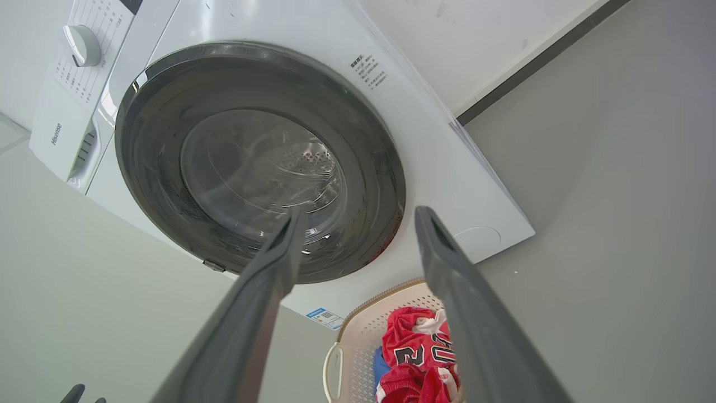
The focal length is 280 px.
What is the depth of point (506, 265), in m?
0.594
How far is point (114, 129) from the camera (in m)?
0.444
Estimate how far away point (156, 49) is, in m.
0.366
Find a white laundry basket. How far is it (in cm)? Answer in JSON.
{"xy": [359, 340], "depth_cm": 63.6}
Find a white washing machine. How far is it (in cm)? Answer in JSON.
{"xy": [232, 109], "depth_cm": 40.9}
